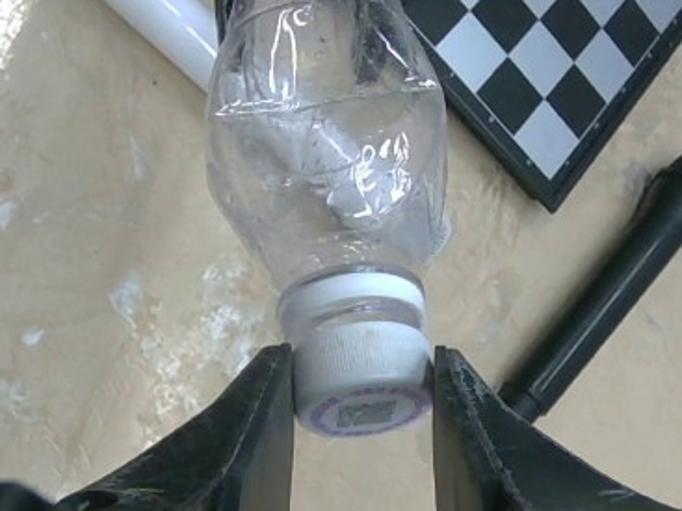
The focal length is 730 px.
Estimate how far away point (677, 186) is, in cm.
47.0
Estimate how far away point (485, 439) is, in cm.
9.5
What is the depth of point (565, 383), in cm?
43.5
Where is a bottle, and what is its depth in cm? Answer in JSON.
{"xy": [326, 97], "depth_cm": 16.2}
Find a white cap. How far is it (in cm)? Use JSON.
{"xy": [359, 372], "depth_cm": 13.5}
